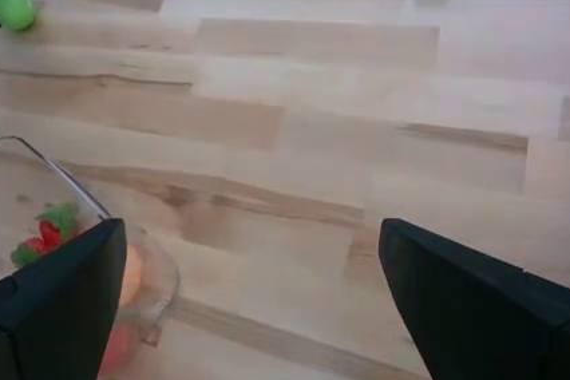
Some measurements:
Question: how far is the red strawberry at column 48, row 237 away from the gripper tips
Report lengths in mm. A rough figure will do.
Answer: ~322 millimetres

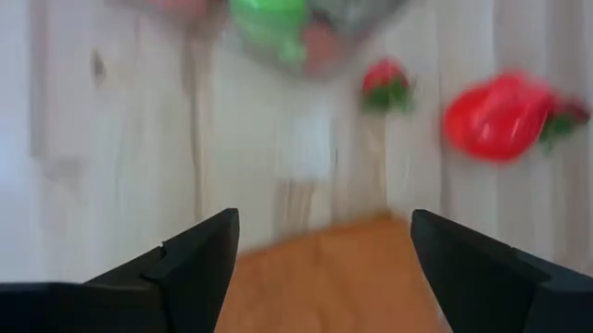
Question: how far is the smaller strawberry at column 387, row 89 away from the gripper tips
Report lengths in mm. A rough figure will do.
Answer: ~131 millimetres

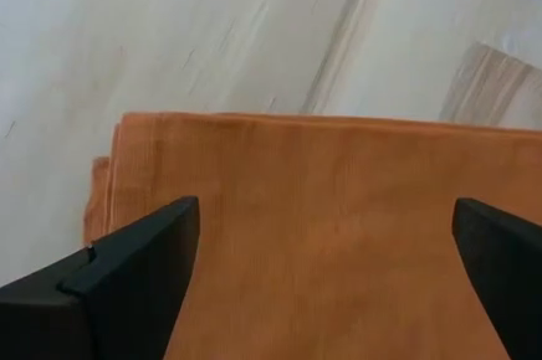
Question: how far is the orange cloth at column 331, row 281 away from the gripper tips
Report lengths in mm. A rough figure will do.
Answer: ~58 millimetres

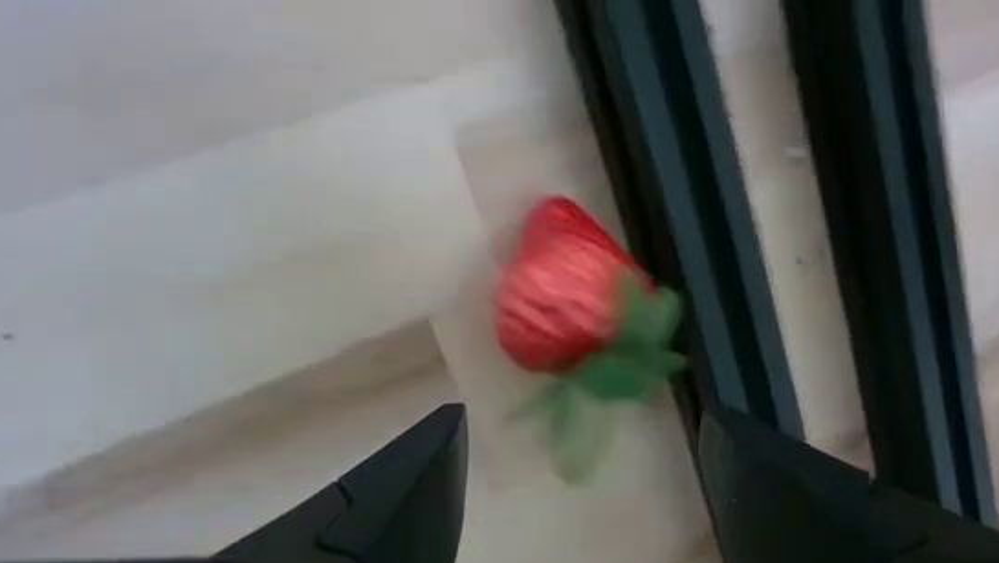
Question: how far is the red toy strawberry away from the gripper tips
Report lengths in mm. A rough figure will do.
Answer: ~23 millimetres

